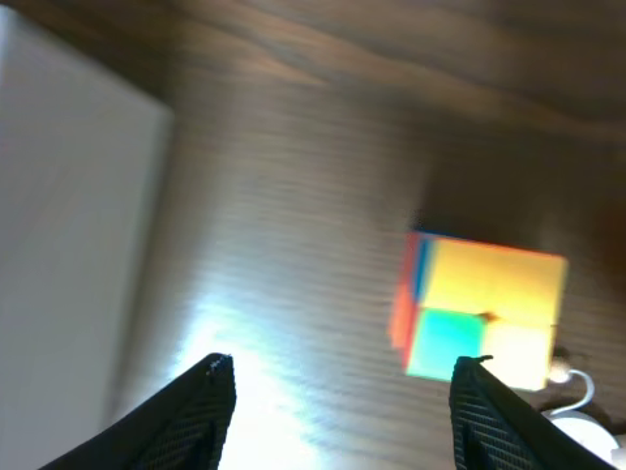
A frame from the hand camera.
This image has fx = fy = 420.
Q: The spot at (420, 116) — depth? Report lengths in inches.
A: 7.5 inches
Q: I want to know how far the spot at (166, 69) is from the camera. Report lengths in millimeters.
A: 195 millimeters
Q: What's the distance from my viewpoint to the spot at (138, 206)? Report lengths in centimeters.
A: 18.9 centimeters
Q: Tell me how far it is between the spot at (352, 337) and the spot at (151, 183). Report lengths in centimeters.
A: 11.6 centimeters
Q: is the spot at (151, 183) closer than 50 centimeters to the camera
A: yes
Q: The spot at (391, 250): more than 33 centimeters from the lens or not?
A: no
